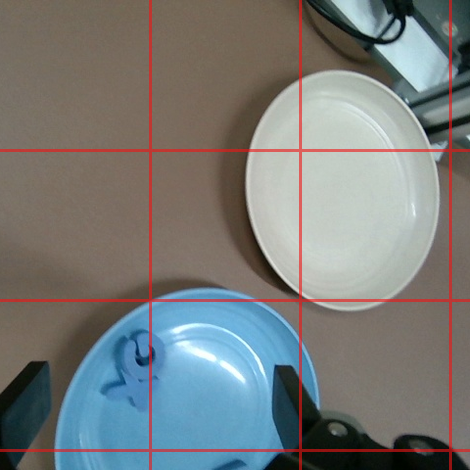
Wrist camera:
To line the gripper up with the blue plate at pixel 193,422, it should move 1.6 centimeters right and 8.8 centimeters down.
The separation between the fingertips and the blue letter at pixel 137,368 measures 10.6 centimeters.
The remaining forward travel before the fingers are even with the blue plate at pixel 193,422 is 11.6 centimeters.
